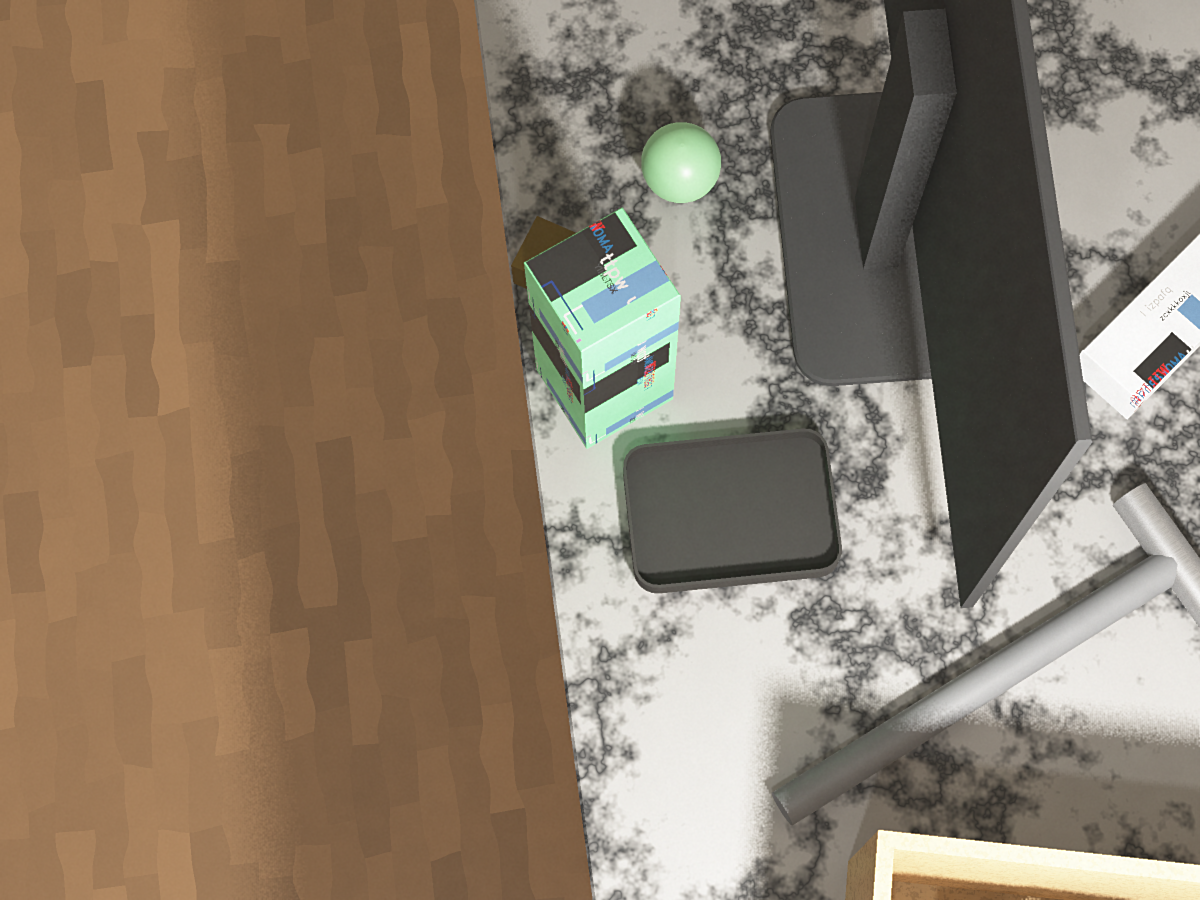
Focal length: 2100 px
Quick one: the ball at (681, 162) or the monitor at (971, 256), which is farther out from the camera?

The more distant is the ball.

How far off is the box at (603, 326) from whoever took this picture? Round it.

I'd estimate 1.3 meters.

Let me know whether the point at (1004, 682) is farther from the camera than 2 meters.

no

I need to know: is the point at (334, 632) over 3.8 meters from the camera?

no

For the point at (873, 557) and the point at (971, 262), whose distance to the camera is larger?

The point at (873, 557), it's more distant.

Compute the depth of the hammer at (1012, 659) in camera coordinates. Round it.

Around 1.4 meters.

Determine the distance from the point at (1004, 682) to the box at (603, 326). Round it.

I get 0.4 meters.

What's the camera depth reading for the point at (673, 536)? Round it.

I'd say 1.4 meters.

